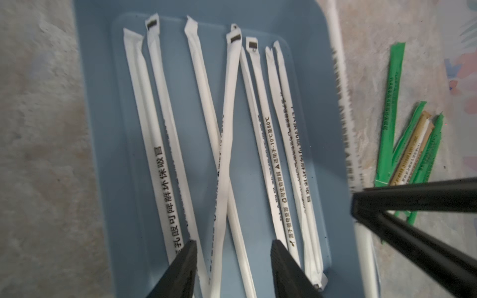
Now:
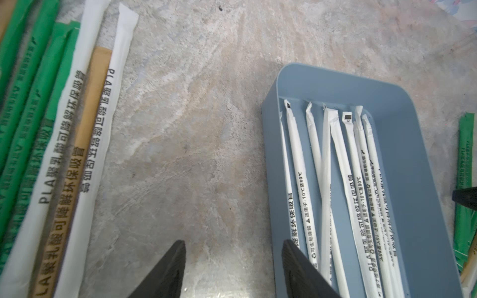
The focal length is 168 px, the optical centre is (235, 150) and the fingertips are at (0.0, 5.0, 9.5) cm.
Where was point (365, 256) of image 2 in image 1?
[275, 206]
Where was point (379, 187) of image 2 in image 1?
[292, 128]
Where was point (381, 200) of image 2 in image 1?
[294, 143]
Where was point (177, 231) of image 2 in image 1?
out of view
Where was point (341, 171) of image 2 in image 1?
[249, 110]
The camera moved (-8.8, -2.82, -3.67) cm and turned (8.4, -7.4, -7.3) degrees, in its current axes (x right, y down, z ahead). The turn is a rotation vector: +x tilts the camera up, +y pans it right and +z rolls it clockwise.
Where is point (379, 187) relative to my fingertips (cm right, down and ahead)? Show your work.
Match in image 1: (292, 128)
Lens distortion: small
With the camera's turn undone = (292, 128) rotated by (-8.4, 7.4, 7.3) degrees = (318, 161)
Disparity in x = 318 − 379 = -61 px
Pixels from centre = 318 − 235 = 83 px
Depth = (focal length × move right − pixels from centre × move ahead) / disparity = (168 × (-8.8) − 83 × (-3.67)) / (-61) = (-1478.4 − (-304.61)) / (-61) = -1173.79 / (-61) = 19.2 cm
Right of the camera ≈ 16.5 cm
Down from the camera ≈ 4.0 cm
Offset = (right, down, depth) − fingertips = (16.5, 4.0, 19.2) − (0.0, 5.0, 9.5) = (16.5, -1.0, 9.7) cm
Would the fingertips close on that exact spot? no
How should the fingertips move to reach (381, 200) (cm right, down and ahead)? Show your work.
Match in image 1: (294, 143)
Lens distortion: small
With the camera's turn undone = (294, 143) rotated by (-8.4, 7.4, 7.3) degrees = (319, 177)
Disparity in x = 319 − 381 = -62 px
Pixels from centre = 319 − 235 = 84 px
Depth = (focal length × move right − pixels from centre × move ahead) / disparity = (168 × (-8.8) − 84 × (-3.67)) / (-62) = (-1478.4 − (-308.28)) / (-62) = -1170.12 / (-62) = 18.9 cm
Right of the camera ≈ 16.5 cm
Down from the camera ≈ 5.3 cm
Offset = (right, down, depth) − fingertips = (16.5, 5.3, 18.9) − (0.0, 5.0, 9.5) = (16.5, 0.3, 9.4) cm
Would the fingertips close on that exact spot? no
